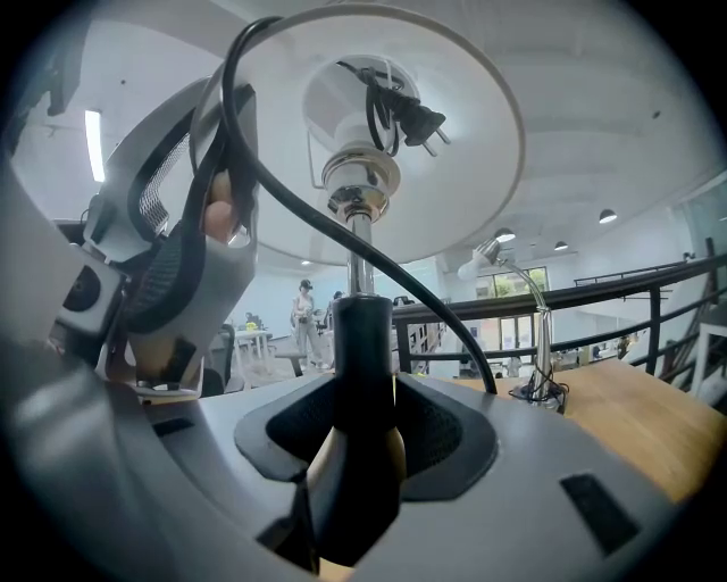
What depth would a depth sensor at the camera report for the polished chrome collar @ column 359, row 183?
10.0 centimeters.
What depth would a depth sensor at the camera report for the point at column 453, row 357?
70.9 centimeters.
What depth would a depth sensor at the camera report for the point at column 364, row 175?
10.1 centimeters.
